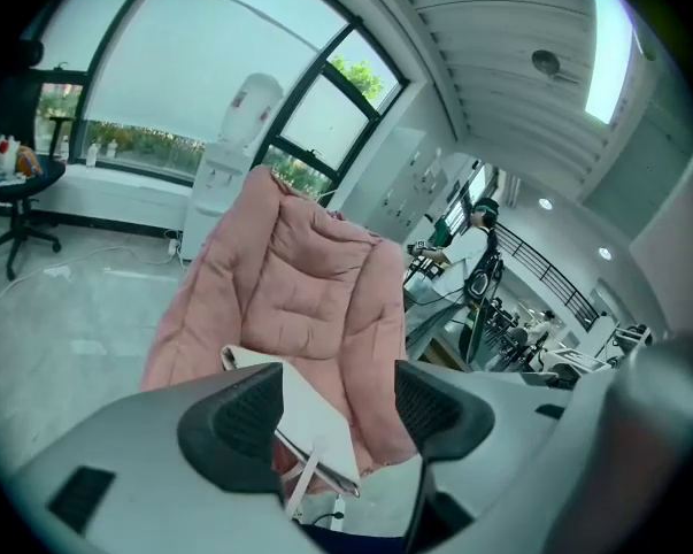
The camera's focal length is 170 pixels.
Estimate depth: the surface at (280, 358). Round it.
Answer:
0.54m
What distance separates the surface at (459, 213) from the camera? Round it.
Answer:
4.02m
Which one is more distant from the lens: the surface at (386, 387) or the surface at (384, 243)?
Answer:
The surface at (384, 243)
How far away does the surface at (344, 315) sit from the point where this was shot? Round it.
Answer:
0.65m
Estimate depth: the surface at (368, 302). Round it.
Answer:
0.64m
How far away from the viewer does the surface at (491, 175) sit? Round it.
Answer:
3.37m
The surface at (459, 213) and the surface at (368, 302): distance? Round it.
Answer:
4.79m
